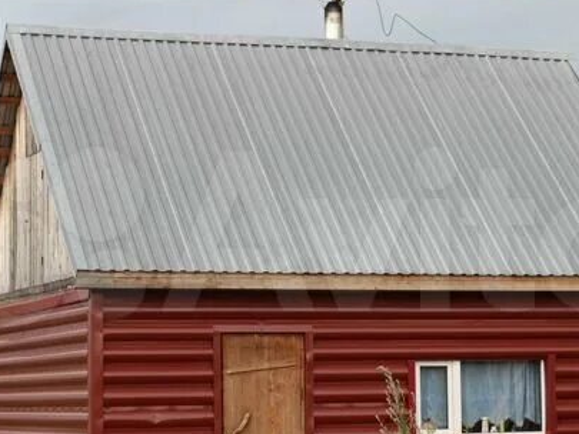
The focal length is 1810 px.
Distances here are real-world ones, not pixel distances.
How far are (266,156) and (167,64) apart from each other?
2.20 metres

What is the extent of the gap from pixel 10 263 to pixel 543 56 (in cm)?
785

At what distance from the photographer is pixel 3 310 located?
23.6 m

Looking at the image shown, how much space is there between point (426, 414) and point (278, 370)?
75.2 inches

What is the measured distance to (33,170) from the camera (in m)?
22.3

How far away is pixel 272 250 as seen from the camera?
20.0m

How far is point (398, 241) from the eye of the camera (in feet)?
68.0

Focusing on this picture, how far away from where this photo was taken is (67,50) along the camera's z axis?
22.5m

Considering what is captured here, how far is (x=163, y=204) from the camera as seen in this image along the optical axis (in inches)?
798

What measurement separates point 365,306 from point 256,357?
143 centimetres

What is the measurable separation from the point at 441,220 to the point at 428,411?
2.26 m

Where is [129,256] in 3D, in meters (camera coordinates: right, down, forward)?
(-1.70, 0.42, 19.23)

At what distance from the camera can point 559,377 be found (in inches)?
846

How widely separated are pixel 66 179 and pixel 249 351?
279cm

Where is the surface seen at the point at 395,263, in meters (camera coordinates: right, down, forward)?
(1.19, 0.52, 20.34)

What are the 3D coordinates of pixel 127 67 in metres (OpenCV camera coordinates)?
(-2.01, -1.86, 22.61)

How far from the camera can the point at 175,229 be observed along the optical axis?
19918 mm

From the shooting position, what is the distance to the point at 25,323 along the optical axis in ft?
74.0
